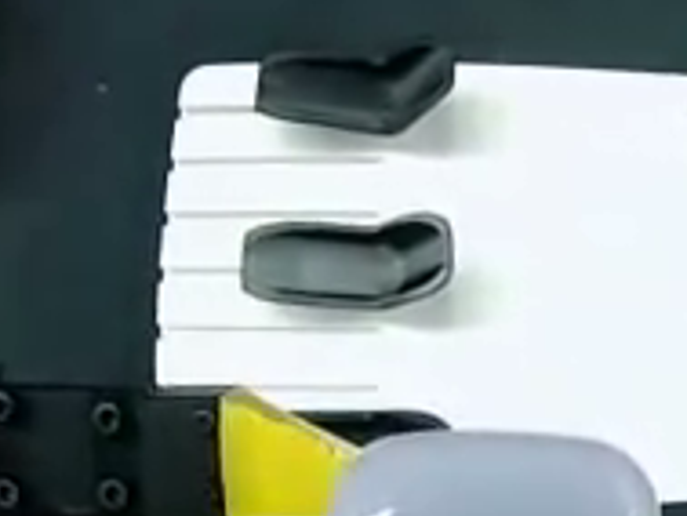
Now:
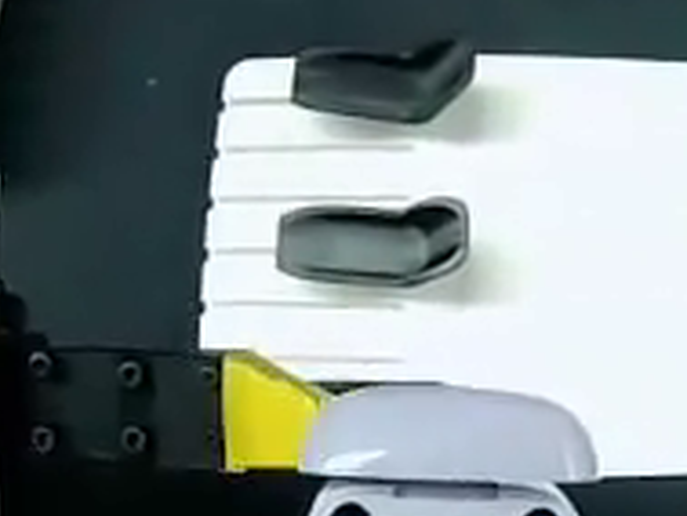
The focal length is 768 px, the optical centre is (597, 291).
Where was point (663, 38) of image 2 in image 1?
[641, 47]
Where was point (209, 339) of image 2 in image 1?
[171, 368]
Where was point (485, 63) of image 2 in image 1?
[463, 72]
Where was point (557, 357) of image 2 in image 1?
[543, 382]
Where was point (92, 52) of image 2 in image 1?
[38, 57]
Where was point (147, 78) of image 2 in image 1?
[97, 84]
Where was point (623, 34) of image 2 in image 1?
[601, 44]
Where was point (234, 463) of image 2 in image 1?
out of view
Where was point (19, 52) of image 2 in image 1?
out of view
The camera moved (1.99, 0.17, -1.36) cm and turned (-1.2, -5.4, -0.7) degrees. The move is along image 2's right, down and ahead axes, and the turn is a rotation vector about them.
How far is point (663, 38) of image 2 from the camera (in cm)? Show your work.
Match in image 1: (641, 47)
Lens distortion: too large to triangulate
Estimated depth ≈ 30.4 cm
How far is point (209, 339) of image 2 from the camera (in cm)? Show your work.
Match in image 1: (171, 368)
Lens distortion: too large to triangulate
Estimated depth ≈ 26.0 cm
